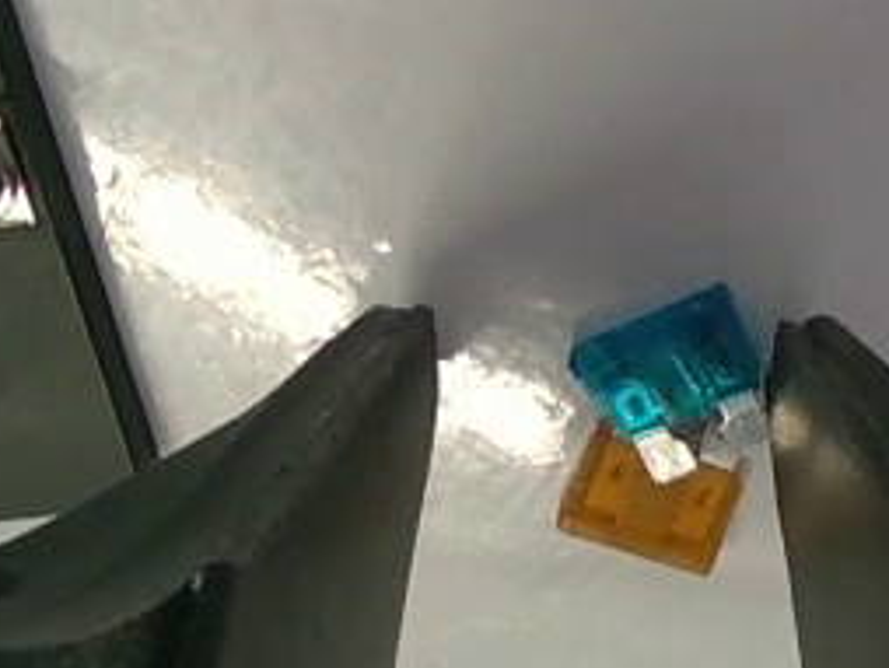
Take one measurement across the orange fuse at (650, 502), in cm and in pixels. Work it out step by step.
Physical size: about 1.9 cm
Opposite edges: (573, 477), (726, 528)
Apparent size = sqrt((726 - 573)^2 + (528 - 477)^2) = 161 px
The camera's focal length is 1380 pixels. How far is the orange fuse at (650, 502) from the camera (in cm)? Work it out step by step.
Depth = focal length * physical size / apparent size = 1380 * 1.9 / 161 = 16.3 cm
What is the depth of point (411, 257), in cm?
15.0
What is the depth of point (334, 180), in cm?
14.7
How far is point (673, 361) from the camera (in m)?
0.15
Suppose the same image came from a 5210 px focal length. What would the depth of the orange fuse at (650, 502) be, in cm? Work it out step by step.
Depth = focal length * physical size / apparent size = 5210 * 1.9 / 161 = 61.5 cm
